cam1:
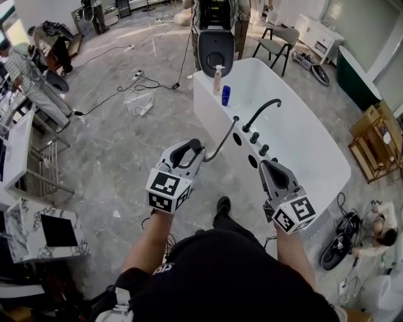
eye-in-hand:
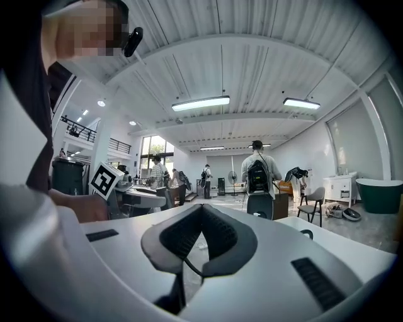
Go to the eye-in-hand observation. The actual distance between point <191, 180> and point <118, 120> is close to 25 feet.
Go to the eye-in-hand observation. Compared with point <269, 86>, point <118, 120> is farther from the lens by 15 feet.
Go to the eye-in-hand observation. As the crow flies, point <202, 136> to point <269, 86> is 10 feet.
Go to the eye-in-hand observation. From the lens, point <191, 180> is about 20 feet away.
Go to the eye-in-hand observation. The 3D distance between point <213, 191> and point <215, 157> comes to 7 feet.
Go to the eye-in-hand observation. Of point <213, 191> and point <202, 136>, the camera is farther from point <213, 191>.
